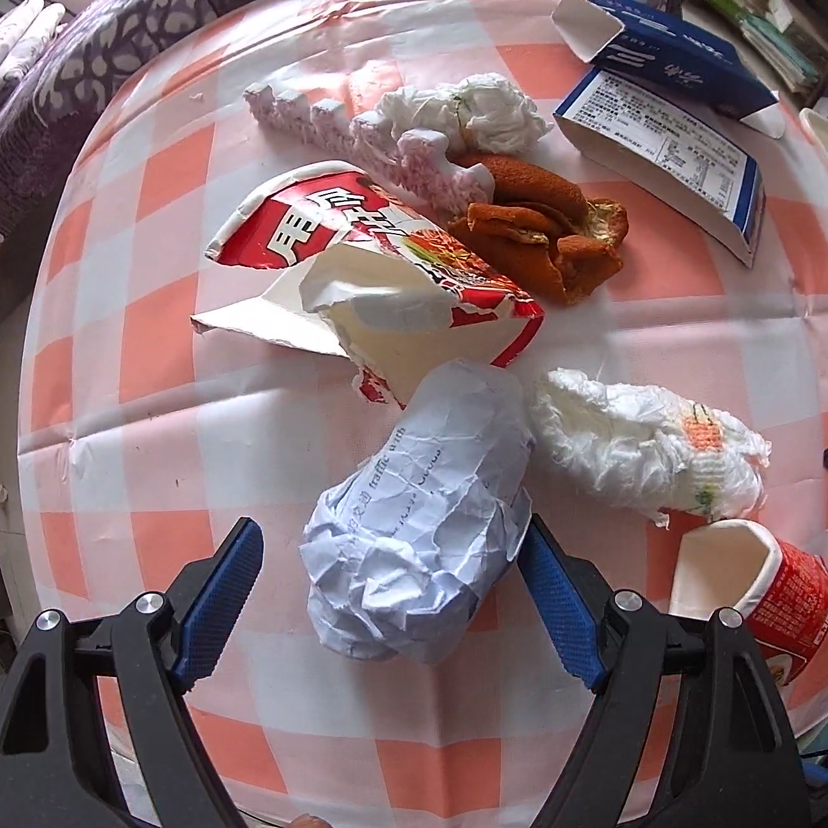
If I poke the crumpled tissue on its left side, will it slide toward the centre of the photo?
no
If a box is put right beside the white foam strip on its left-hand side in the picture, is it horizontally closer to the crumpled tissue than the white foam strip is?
no
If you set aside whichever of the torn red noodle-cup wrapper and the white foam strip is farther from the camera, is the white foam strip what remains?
no
